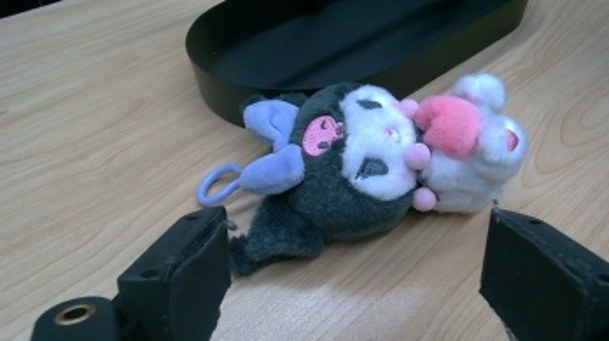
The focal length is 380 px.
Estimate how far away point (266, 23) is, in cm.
31.2
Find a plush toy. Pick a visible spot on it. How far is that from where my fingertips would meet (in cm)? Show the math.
Where the fingertips would meet: at (352, 235), depth ≈ 11.4 cm
Plush toy: at (335, 179), depth ≈ 14.8 cm
Forward = object depth - fingertip depth = 14.8 - 11.4 = 3.4 cm
Right of the fingertips ≈ -0.4 cm
Down from the fingertips ≈ -2.0 cm
Total distance = sqrt(forward^2 + right^2 + down^2) = sqrt(3.4^2 + (-0.4)^2 + (-2.0)^2) = 4.0 cm
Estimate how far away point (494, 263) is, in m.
0.092
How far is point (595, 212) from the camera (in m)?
0.178
